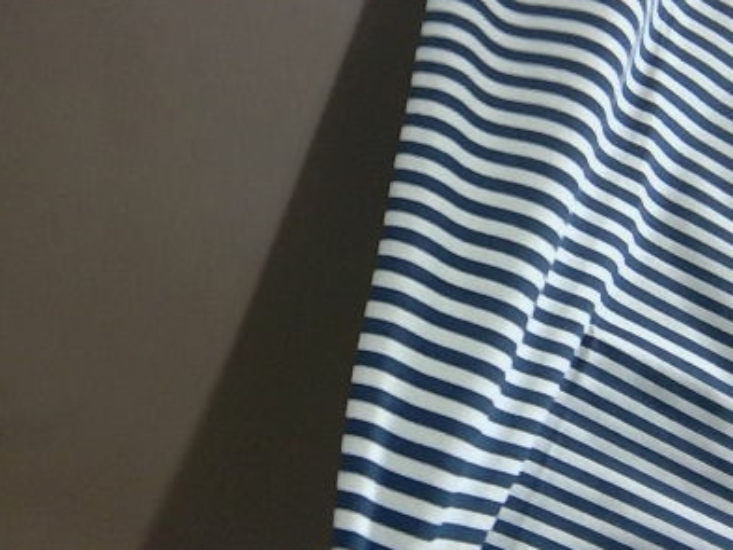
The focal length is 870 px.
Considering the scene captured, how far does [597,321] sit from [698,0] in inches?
4.34

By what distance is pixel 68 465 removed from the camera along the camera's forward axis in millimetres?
192

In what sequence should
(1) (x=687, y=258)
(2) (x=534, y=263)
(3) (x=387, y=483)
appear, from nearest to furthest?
(3) (x=387, y=483), (2) (x=534, y=263), (1) (x=687, y=258)

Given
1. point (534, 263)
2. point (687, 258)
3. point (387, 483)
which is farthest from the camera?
point (687, 258)

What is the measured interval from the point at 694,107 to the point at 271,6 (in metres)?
0.140

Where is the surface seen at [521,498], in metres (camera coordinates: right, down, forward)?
(0.041, 0.059, 0.240)

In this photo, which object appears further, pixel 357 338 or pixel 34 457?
pixel 357 338

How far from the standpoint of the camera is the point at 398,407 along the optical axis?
7.66 inches

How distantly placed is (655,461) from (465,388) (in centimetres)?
8.1

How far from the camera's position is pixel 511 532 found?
236 mm

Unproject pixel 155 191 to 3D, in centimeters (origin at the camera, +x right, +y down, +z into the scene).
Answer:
(-4.9, -1.9, 19.8)

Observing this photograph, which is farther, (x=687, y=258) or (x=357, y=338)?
(x=687, y=258)

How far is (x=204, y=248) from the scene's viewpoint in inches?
7.94

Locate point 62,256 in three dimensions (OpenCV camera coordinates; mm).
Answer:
(-69, -4, 191)

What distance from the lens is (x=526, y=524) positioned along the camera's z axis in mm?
239

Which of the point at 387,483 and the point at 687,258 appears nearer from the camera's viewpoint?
the point at 387,483

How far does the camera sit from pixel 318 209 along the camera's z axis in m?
0.213

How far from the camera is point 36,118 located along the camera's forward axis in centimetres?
19.0

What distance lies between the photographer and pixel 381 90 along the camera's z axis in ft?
0.718

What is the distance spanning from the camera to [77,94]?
0.192 metres

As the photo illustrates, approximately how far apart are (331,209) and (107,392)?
0.226ft

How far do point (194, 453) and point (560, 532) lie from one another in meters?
0.103

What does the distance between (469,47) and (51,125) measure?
0.344 feet
